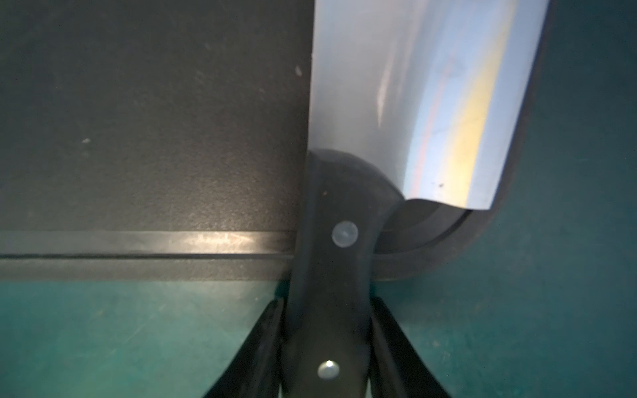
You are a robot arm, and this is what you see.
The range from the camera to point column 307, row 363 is 7.3 cm.
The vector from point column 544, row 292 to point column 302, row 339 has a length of 10.6 cm.
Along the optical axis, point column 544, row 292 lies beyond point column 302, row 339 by 2.4 cm.
